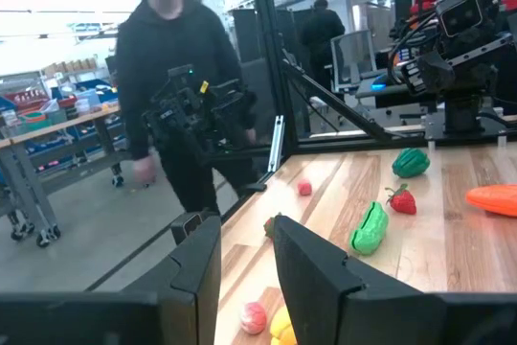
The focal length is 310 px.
- jaw tip to the carrot distance (cm): 42.7
- fingertips to the red toy strawberry at 401,200 along approach axis (cm): 30.3
- lateral gap to the red toy strawberry at 401,200 (cm): right 24.9
